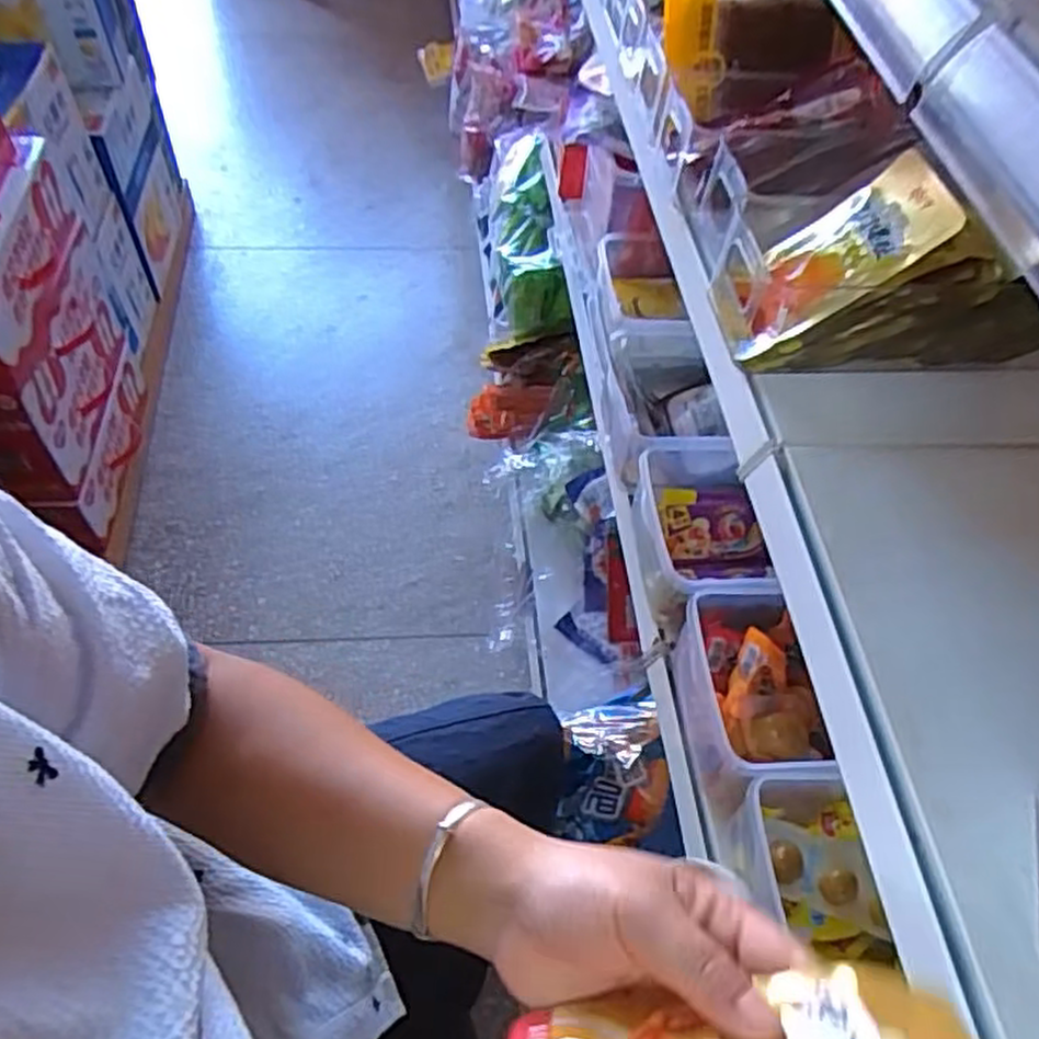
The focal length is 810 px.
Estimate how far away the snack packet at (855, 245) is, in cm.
53.8
